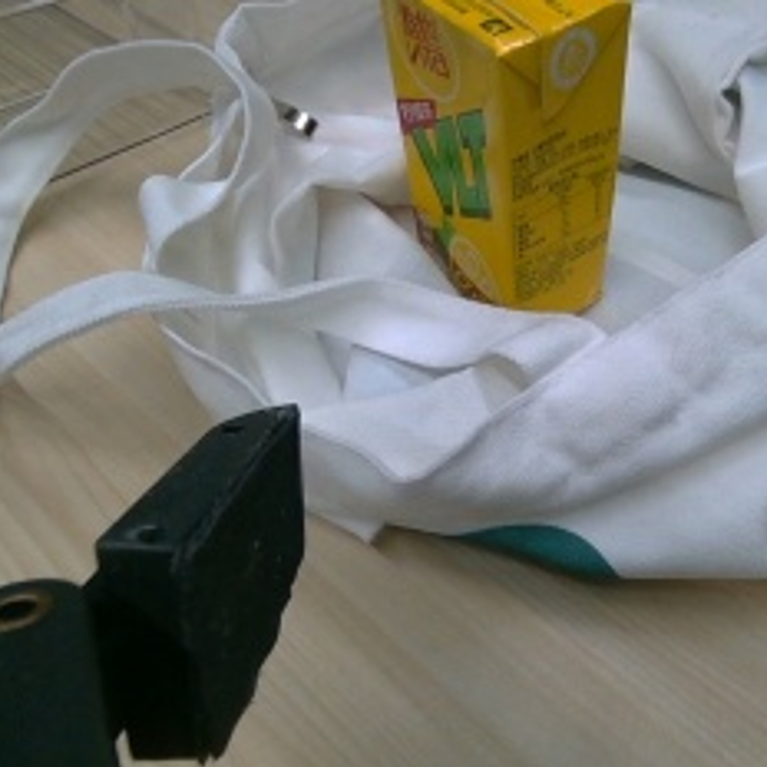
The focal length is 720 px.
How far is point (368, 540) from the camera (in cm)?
19.5
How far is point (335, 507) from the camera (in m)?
0.19
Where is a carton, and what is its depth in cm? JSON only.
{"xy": [504, 64], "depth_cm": 16.9}
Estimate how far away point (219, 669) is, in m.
0.07
